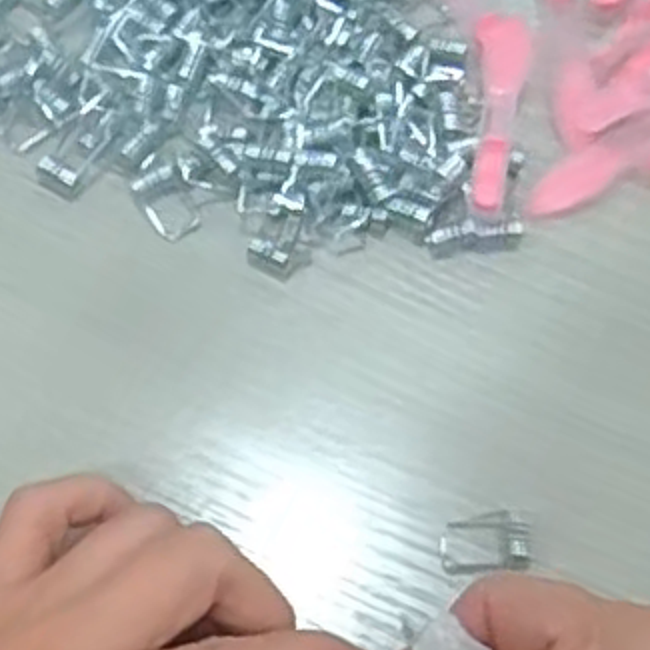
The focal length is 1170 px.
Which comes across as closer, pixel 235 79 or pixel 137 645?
pixel 137 645

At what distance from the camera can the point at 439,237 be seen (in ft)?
1.131

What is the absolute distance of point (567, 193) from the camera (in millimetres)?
356

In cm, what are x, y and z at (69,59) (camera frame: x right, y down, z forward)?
(-8.0, -8.4, 36.7)

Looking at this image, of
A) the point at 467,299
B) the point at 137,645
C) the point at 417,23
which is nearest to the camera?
the point at 137,645

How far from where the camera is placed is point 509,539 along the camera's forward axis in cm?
30.4

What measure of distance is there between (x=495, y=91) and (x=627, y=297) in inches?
3.03

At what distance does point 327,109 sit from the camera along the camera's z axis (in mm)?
358

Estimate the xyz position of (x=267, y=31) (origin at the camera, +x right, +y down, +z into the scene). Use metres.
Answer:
(-0.018, -0.093, 0.370)

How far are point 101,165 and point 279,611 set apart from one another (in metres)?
0.150

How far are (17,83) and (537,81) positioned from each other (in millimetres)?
163

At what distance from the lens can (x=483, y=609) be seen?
262 millimetres

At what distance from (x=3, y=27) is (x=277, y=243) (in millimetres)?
120

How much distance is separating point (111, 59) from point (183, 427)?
0.123 m

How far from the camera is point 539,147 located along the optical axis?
14.25 inches

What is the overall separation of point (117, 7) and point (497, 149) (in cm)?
13.3

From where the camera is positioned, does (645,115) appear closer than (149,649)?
No

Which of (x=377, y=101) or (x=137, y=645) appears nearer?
(x=137, y=645)

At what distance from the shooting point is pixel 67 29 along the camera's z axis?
37.6 centimetres

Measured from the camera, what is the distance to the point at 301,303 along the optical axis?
0.341 meters

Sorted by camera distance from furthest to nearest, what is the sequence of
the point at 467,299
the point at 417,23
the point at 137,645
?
the point at 417,23, the point at 467,299, the point at 137,645

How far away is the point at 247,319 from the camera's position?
1.111ft

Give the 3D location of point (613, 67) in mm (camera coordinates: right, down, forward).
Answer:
(92, -83, 373)
